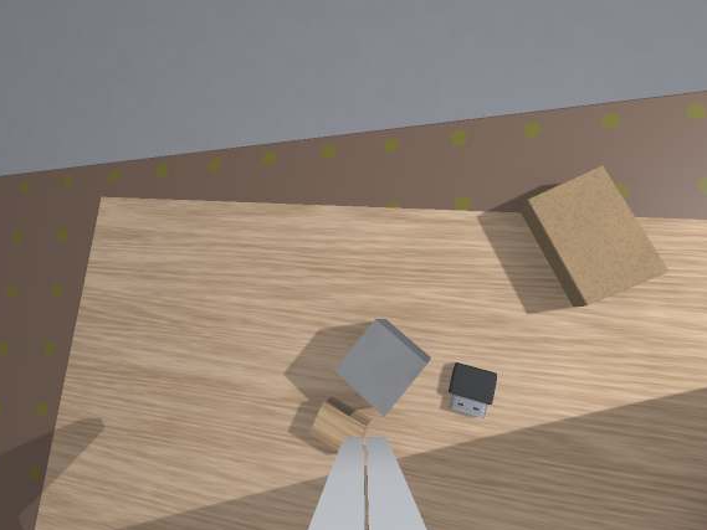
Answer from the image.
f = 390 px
**Does the camera see pixel (9, 118) at a greater distance than the block located at (382, 365)?
a: Yes
b: No**
a

**Does the camera see pixel (194, 447) at a greater distance than the plug located at (471, 389)?
a: No
b: Yes**
b

**Does the camera see pixel (476, 329) at a greater distance than the box located at (592, 238)?
a: Yes
b: No**
a

**Does the camera see pixel (18, 50) at a greater distance than pixel (602, 292)?
a: Yes
b: No**
a

**Does the camera see pixel (16, 9) at a greater distance than pixel (275, 351)?
a: Yes
b: No**
a

**How far would I have to move to get from pixel (602, 292) to the plug located at (471, 389) in a straight line?
a: 19.9 centimetres
b: 59.3 centimetres
c: 34.3 centimetres
d: 11.5 centimetres**
d

